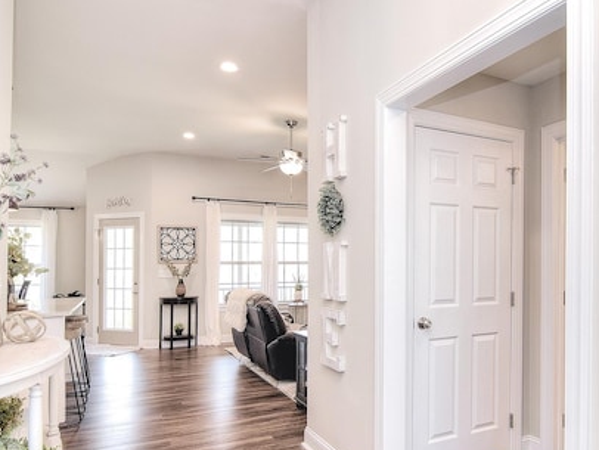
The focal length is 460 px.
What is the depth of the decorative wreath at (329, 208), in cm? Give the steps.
Edges: (331, 181), (331, 235)
Physical span ≈ 34.1 cm
Span in the image = 235 - 181 = 54 px
Distance = focal length × physical span / span in the image = 460 × 34.1 / 54 = 290.5 cm
